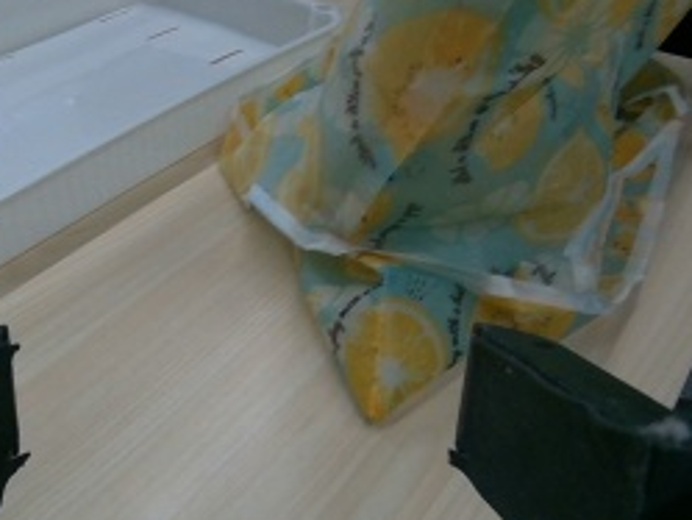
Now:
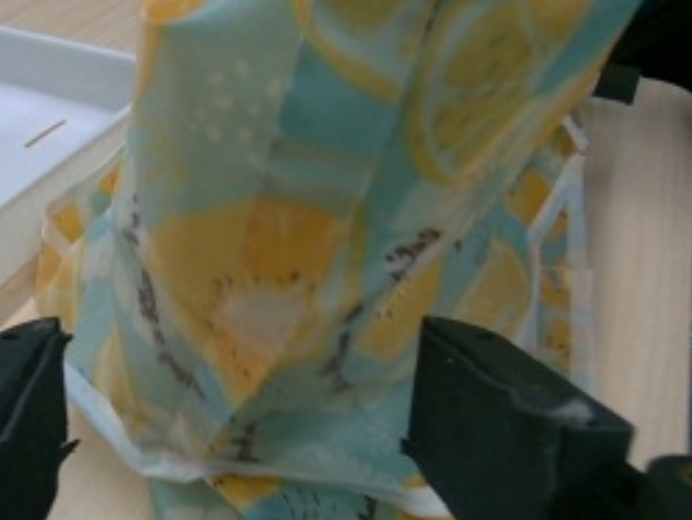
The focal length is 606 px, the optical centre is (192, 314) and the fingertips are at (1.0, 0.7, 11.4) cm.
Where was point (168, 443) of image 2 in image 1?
[330, 227]
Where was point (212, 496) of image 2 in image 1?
[351, 272]
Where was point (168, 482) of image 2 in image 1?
[322, 257]
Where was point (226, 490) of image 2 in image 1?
[364, 259]
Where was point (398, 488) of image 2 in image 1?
[486, 274]
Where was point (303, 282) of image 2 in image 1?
[463, 63]
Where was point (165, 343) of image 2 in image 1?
[358, 128]
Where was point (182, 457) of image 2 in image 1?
[338, 238]
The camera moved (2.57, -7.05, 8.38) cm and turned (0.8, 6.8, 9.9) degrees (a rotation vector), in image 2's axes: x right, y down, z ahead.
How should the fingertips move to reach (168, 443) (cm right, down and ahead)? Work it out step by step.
In image 1: (330, 227)
Lens distortion: small
With the camera's turn undone = (330, 227) rotated by (-0.8, -6.8, -9.9) degrees = (240, 221)
Disparity in y = 221 - 443 = -222 px
Pixels from centre = 221 - 314 = -93 px
Depth = (focal length * move down - pixels from centre * move ahead) / disparity = (606 * (-7.05) - (-93) * 8.38) / (-222) = (-4272.3 - (-779.34)) / (-222) = -3492.96 / (-222) = 15.7 cm
Right of the camera = (x - centre x) * depth / focal length = (168 - 192) * 15.7 / 606 = -0.6 cm
Down from the camera = (y - centre y) * depth / focal length = (443 - 314) * 15.7 / 606 = 3.3 cm
Offset = (right, down, depth) - fingertips = (-0.6, 3.3, 15.7) - (1.0, 0.7, 11.4) = (-1.6, 2.6, 4.3) cm
Between the fingers? no
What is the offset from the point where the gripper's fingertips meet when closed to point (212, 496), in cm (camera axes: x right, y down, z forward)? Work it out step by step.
In image 1: (351, 272)
Lens distortion: small
With the camera's turn undone = (351, 272) rotated by (-0.8, -6.8, -9.9) degrees = (268, 261)
Disparity in y = 261 - 496 = -235 px
Pixels from centre = 261 - 314 = -53 px
Depth = (focal length * move down - pixels from centre * move ahead) / disparity = (606 * (-7.05) - (-53) * 8.38) / (-235) = (-4272.3 - (-444.14)) / (-235) = -3828.16 / (-235) = 16.3 cm
Right of the camera = (x - centre x) * depth / focal length = (212 - 192) * 16.3 / 606 = 0.5 cm
Down from the camera = (y - centre y) * depth / focal length = (496 - 314) * 16.3 / 606 = 4.9 cm
Offset = (right, down, depth) - fingertips = (0.5, 4.9, 16.3) - (1.0, 0.7, 11.4) = (-0.5, 4.2, 4.9) cm
Between the fingers? no
